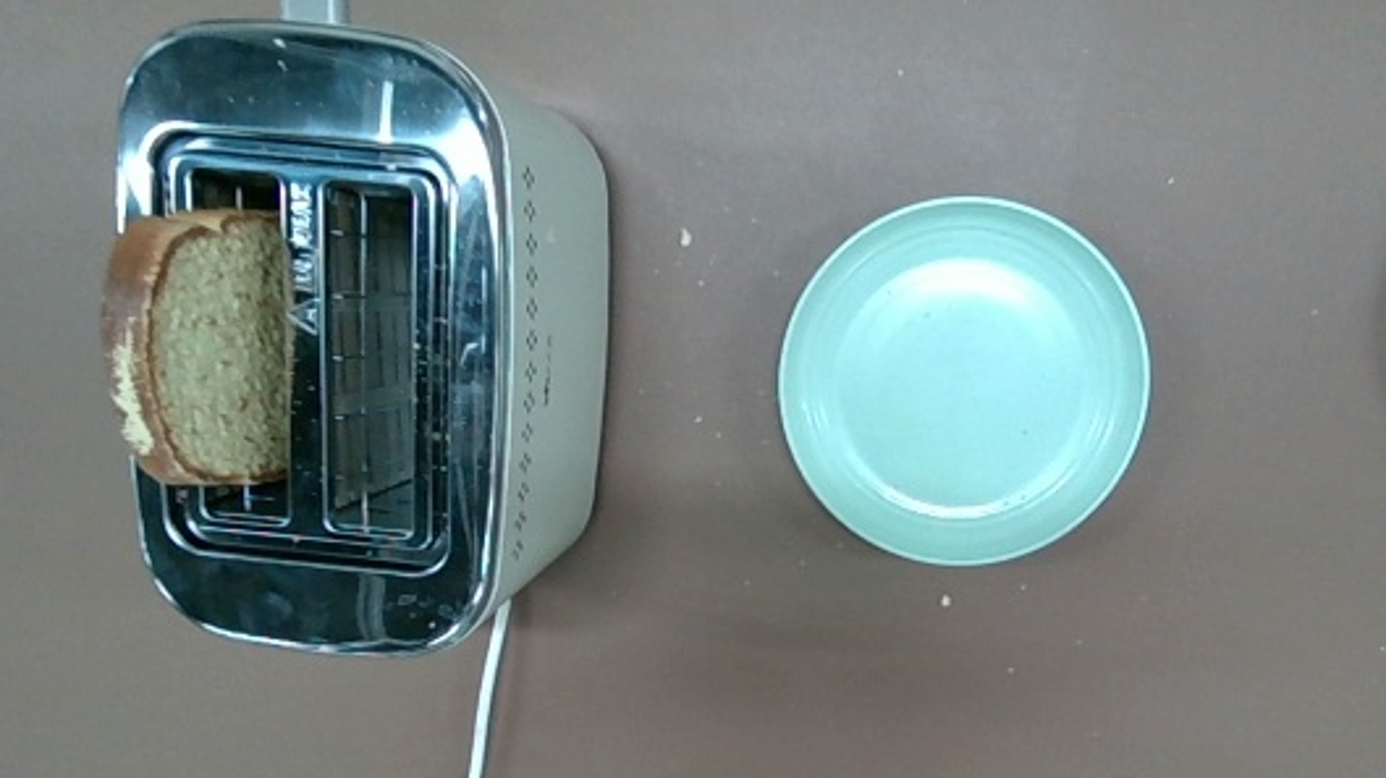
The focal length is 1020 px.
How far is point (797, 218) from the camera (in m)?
0.55
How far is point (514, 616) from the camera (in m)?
0.61
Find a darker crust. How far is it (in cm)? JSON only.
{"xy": [142, 252], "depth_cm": 35.2}
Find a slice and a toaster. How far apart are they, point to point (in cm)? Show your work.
Slice: at (195, 278), depth: about 36.8 cm
Toaster: at (438, 200), depth: about 38.4 cm
Difference in the image plane: about 9.0 cm
Depth difference = 38.4 - 36.8 = 1.6 cm
Distance = sqrt(difference in the image plane^2 + depth difference^2) = sqrt(9.0^2 + 1.6^2) = 9.1 cm
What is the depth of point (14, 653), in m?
0.63
